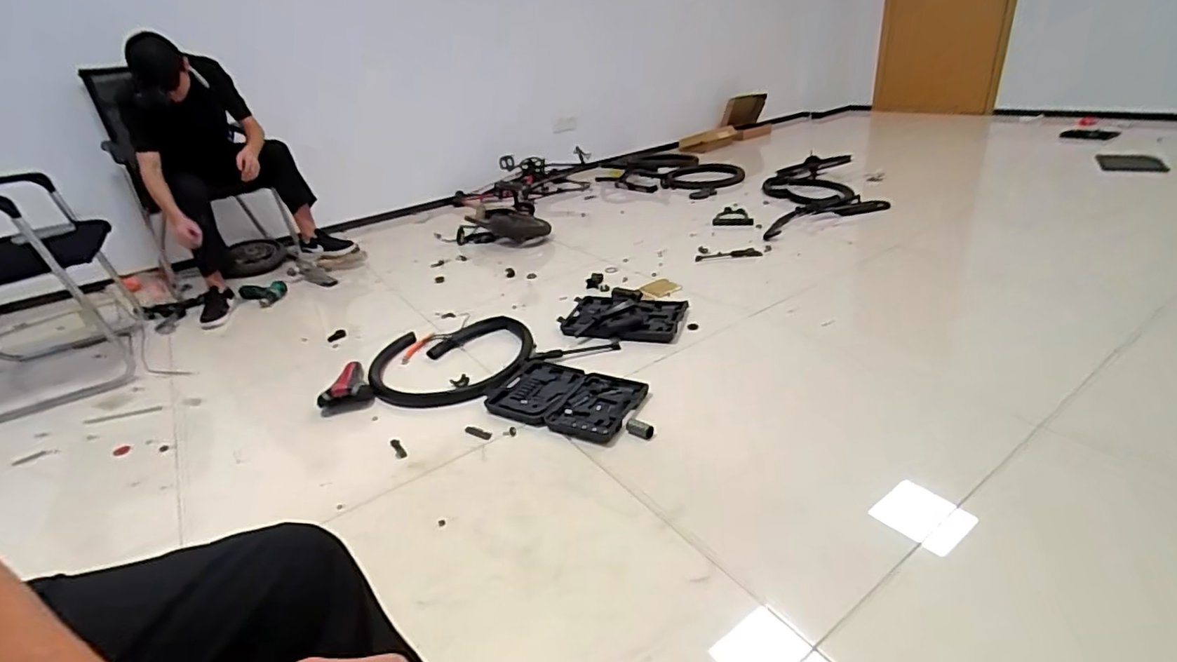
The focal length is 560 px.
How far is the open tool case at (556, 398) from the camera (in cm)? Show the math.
Opposite edges: (492, 392), (627, 422)
Actual size ≈ 35.6 cm
Size in the image = √((627 − 492)² + (422 − 392)²) = 138 px
Depth = focal length × actual size ÷ size in the image = 560 × 35.6 ÷ 138 = 144.5 cm
